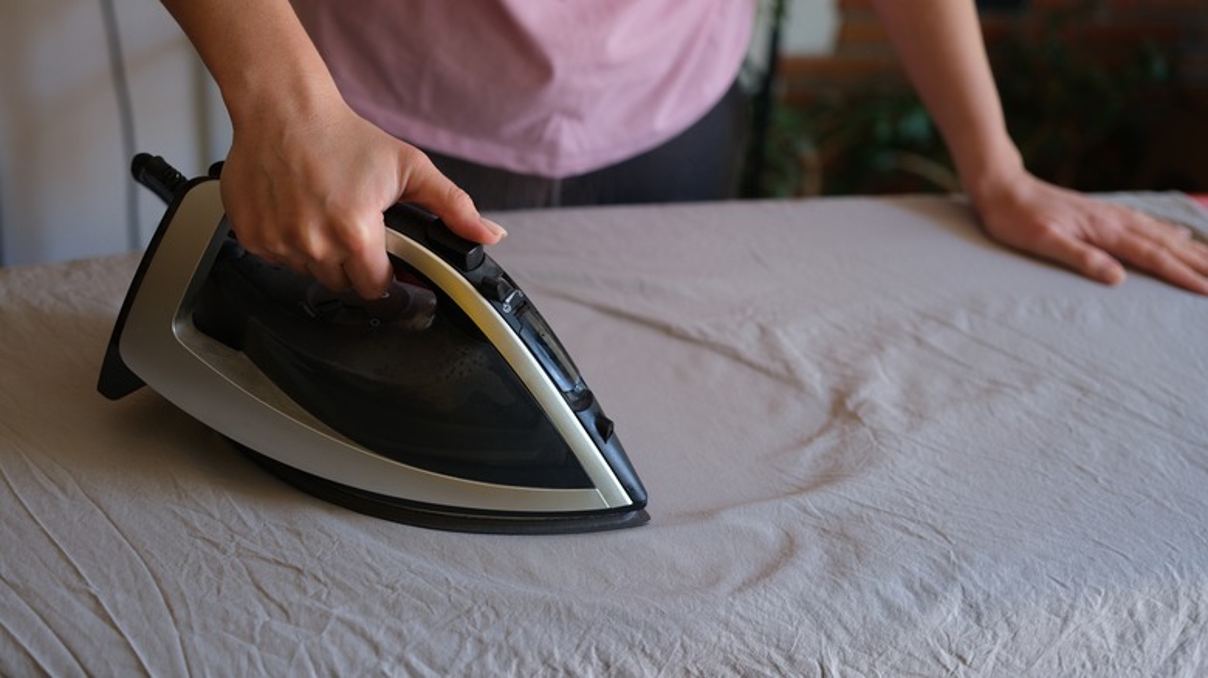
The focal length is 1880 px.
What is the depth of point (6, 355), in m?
0.989
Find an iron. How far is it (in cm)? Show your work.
Location: (372, 376)
Endpoints: (135, 279), (641, 488)
Apparent size = √((641 − 135)² + (488 − 279)²) = 547 px
Real size ≈ 26.0 cm
Depth = focal length × real size / apparent size = 1880 × 26.0 / 547 = 89.4 cm
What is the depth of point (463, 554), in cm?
86.7
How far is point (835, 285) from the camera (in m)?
1.163
